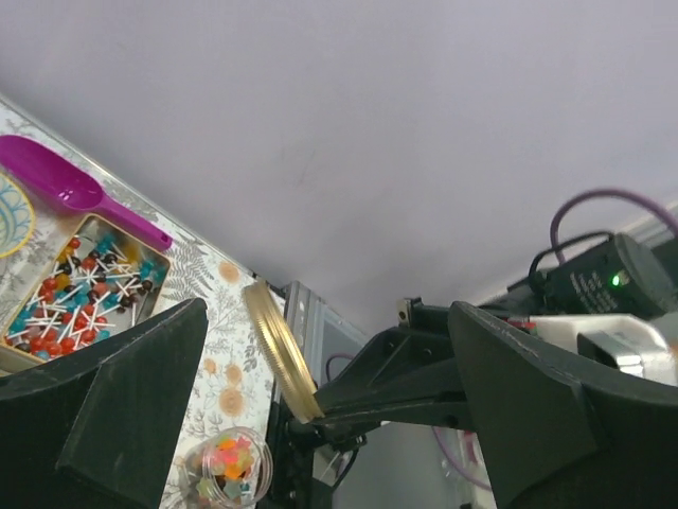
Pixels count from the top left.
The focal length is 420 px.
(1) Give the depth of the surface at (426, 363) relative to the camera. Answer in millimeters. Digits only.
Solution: 260
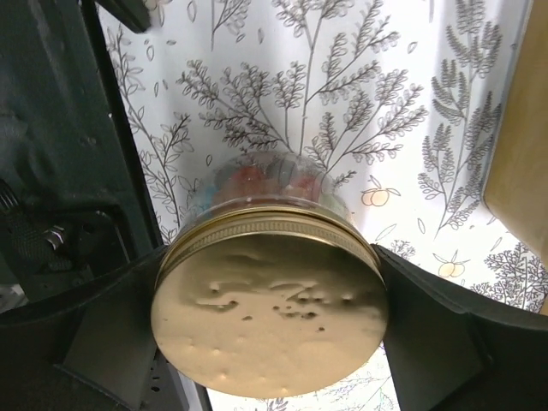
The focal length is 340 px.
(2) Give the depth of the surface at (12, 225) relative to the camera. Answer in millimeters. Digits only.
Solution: 176
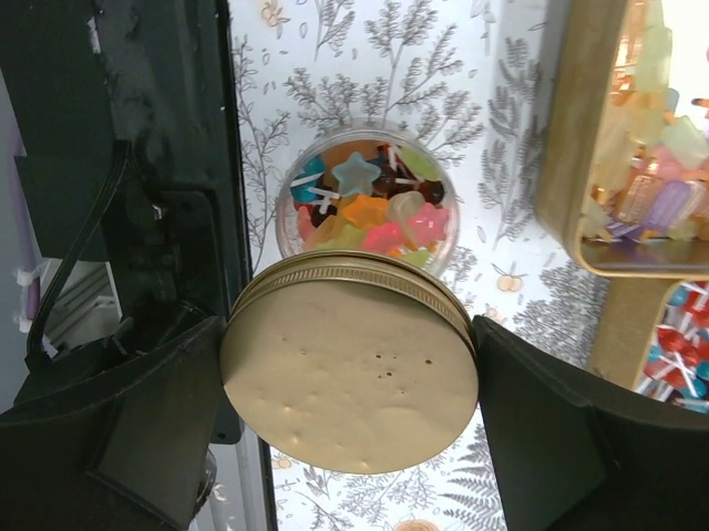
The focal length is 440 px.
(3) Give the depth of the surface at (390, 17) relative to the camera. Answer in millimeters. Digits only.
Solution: 209
